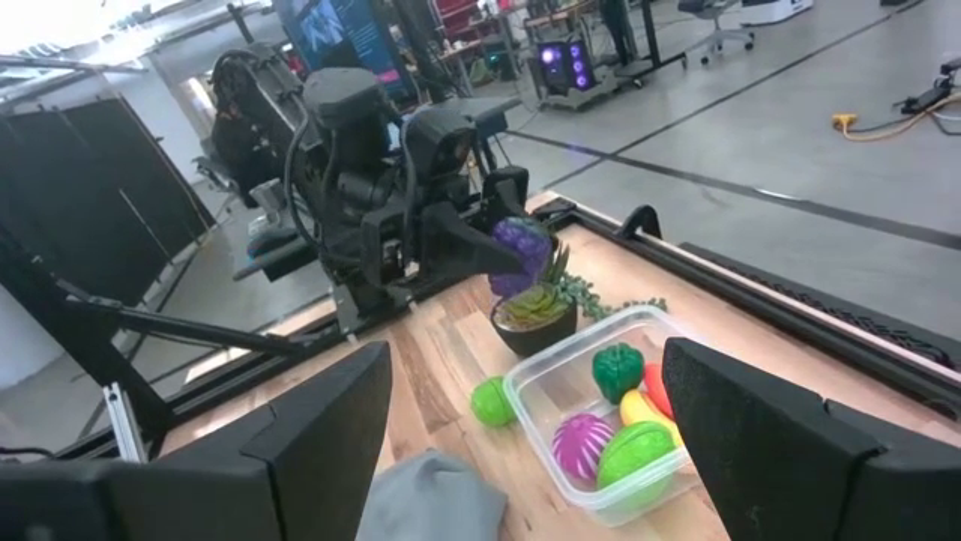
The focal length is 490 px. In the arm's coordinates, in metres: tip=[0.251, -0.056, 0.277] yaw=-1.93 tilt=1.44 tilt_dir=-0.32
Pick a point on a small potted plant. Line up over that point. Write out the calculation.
Small potted plant: at (535, 313)
Where the gripper would land: below the image
Error right in the image ≈ -0.022 m
Error up in the image ≈ 0.356 m
Image right, in the arm's axes = (cos(yaw), sin(yaw)) = (cos(-1.93), sin(-1.93)) = (-0.352, -0.936)
Image up, in the arm's axes = (-sin(yaw), cos(yaw)) = (0.936, -0.352)
Move = error right * image right + error up * image up = -0.022 * (-0.352, -0.936) + 0.356 * (0.936, -0.352) = (0.341, -0.105) m
Goal = tip + move = (0.251, -0.056) + (0.341, -0.105) = (0.592, -0.161) m
Distance to move = sqrt(0.341^2 + (-0.105)^2) = 0.357 m
Lined up to begin with (within 0.02 m)? 0.357 >= 0.02, so no
